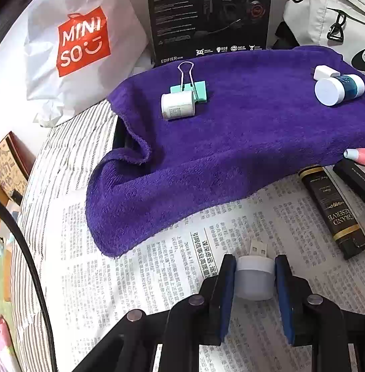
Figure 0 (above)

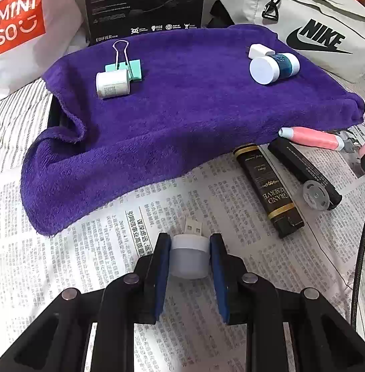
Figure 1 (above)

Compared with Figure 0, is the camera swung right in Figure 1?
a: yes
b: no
a
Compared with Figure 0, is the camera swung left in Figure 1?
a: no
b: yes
a
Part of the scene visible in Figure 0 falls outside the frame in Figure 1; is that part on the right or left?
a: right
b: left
b
